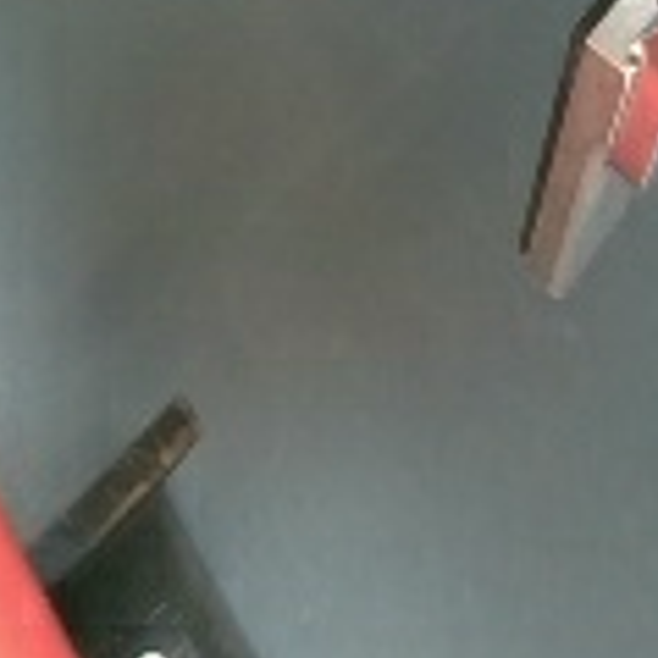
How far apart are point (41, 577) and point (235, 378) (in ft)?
0.276

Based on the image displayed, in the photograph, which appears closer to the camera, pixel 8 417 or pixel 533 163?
pixel 8 417

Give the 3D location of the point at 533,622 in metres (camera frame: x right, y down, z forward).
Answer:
(0.056, 0.059, 0.244)

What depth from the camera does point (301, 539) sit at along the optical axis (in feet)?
0.753

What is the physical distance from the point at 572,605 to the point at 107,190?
0.154m

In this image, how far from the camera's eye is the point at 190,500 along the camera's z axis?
0.223 m

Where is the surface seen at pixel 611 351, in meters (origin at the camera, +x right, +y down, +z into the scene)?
(0.086, 0.005, 0.266)

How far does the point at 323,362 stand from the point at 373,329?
0.017 m

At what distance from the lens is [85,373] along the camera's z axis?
0.723 ft

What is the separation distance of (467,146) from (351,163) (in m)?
0.039

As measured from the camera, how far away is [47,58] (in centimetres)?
23.1

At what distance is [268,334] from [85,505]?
3.47 inches

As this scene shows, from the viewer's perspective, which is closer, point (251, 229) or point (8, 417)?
point (8, 417)

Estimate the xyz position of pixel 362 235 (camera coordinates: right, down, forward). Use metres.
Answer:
(0.010, -0.021, 0.249)

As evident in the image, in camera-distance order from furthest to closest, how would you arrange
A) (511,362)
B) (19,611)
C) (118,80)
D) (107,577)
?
(511,362) → (118,80) → (107,577) → (19,611)

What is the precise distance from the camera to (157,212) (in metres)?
0.233

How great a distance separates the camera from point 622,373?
0.266 meters

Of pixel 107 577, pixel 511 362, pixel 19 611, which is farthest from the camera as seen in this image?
pixel 511 362

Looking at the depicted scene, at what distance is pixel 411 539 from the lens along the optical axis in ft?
0.782

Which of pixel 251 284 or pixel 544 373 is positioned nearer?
pixel 251 284

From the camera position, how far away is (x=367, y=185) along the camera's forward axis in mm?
252

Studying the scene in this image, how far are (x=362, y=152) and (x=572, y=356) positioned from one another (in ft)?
0.256

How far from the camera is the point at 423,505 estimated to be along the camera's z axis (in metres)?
0.241
